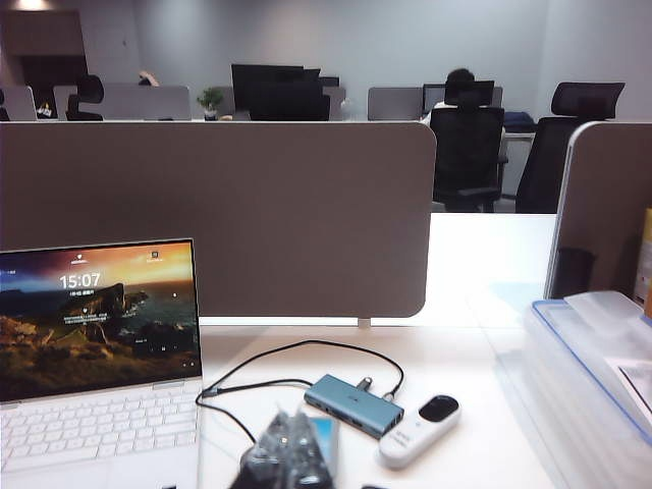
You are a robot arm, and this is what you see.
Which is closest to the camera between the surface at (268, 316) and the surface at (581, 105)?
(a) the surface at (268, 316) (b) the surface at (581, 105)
a

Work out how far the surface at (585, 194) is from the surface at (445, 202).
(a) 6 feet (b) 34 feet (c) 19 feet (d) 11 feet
a

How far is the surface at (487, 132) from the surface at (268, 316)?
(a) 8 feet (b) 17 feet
a

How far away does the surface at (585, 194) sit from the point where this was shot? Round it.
2 feet

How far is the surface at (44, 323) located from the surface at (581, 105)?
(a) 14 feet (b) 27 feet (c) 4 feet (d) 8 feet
d

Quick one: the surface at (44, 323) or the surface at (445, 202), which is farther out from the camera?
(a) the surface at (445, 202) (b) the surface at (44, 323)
a

